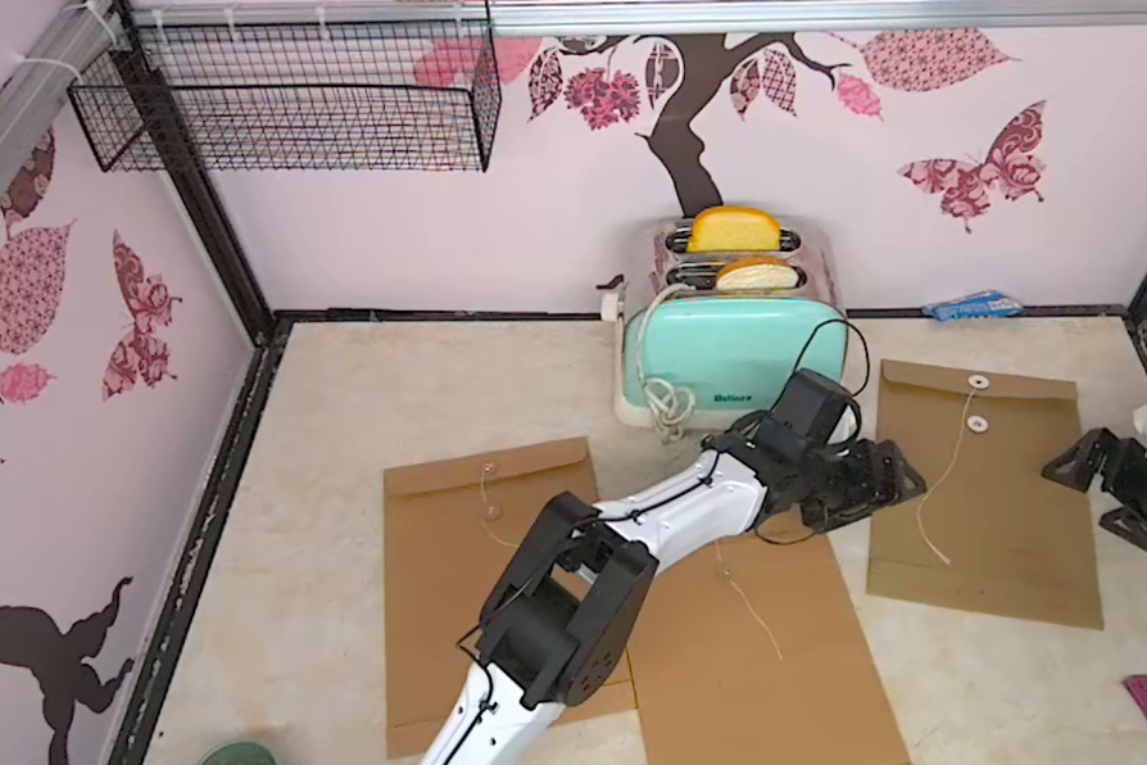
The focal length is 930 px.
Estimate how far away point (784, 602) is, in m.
0.960
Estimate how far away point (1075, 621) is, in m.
0.956
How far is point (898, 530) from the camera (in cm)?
102.4
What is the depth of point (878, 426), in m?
1.121
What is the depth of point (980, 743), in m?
0.876
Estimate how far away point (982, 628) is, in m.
0.963
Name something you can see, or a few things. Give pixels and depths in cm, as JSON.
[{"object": "yellow bread slice", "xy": [715, 230], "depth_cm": 104.4}]
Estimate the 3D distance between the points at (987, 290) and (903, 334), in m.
0.134
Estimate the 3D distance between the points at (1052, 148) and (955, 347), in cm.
26.9
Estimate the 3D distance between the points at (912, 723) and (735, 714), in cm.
16.9
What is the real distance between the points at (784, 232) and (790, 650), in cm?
45.7
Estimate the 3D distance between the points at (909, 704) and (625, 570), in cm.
41.7
